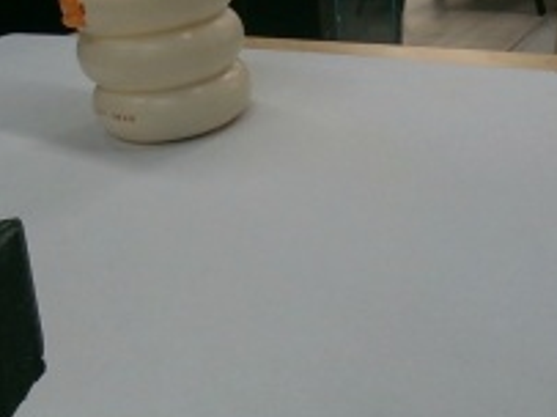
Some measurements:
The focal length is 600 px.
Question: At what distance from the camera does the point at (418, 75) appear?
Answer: ~43.4 centimeters

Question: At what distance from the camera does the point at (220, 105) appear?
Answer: ~36.9 centimeters

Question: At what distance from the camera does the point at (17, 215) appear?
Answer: ~31.6 centimeters

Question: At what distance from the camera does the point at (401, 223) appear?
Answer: ~26.4 centimeters

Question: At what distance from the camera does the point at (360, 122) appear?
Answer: ~36.9 centimeters

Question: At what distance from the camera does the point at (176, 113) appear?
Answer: ~35.9 centimeters

